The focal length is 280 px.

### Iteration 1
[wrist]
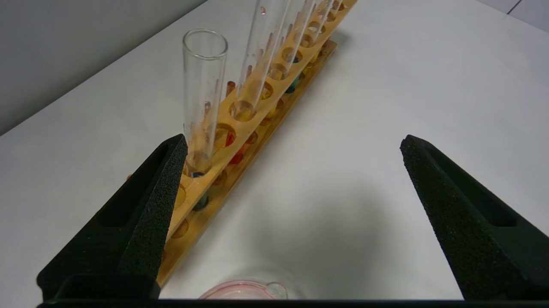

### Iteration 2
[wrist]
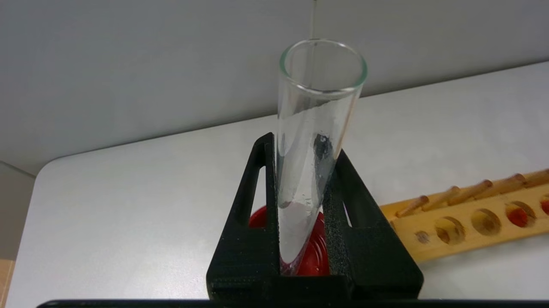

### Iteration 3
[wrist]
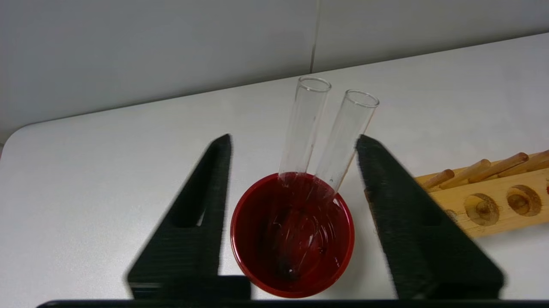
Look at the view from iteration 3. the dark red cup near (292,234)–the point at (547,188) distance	184 mm
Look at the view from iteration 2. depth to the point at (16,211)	399 mm
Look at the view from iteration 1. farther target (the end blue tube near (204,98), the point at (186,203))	the point at (186,203)
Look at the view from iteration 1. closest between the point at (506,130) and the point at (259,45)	the point at (259,45)
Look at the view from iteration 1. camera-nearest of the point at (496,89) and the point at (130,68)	the point at (130,68)
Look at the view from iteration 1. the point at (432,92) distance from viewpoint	410 mm
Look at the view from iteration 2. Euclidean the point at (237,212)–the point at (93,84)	285 mm
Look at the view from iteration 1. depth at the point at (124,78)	333 mm
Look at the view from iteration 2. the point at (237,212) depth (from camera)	86 mm
